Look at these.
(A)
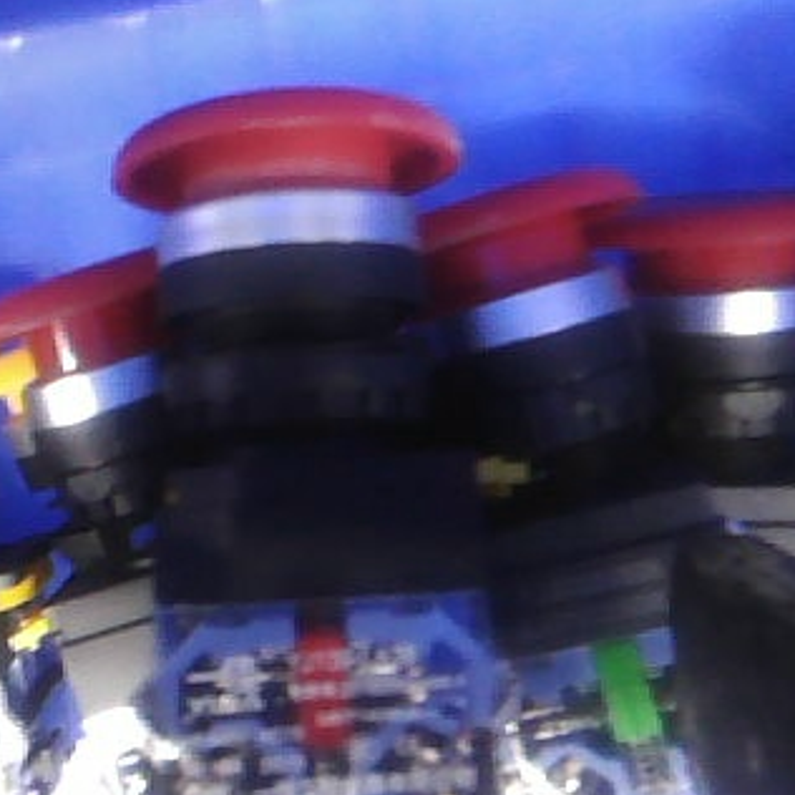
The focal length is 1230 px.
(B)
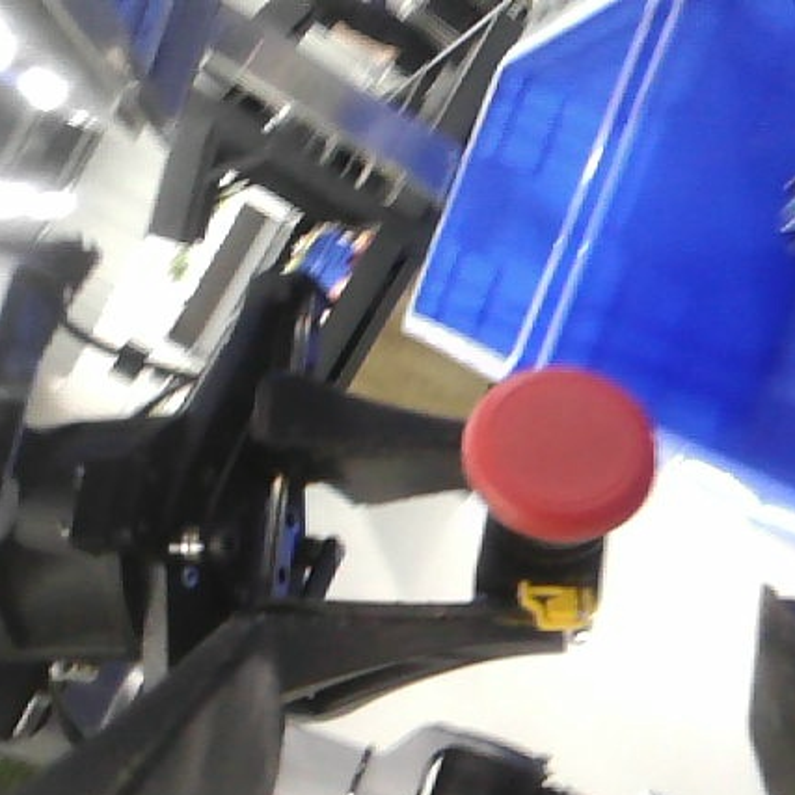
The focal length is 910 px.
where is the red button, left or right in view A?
left

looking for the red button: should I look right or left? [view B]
right

